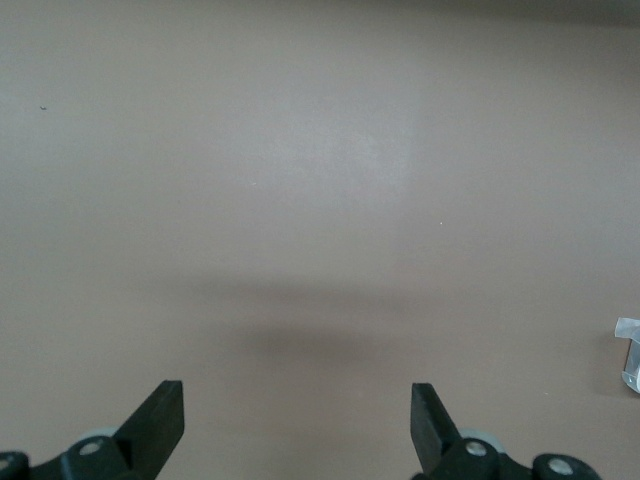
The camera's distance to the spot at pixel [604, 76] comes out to 0.54 m.
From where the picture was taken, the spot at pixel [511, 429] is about 0.59 m away.
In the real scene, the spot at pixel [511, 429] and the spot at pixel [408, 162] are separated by 0.44 m, point to point.
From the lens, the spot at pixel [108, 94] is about 0.54 m away.
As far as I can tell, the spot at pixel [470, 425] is 0.59 m from the camera.
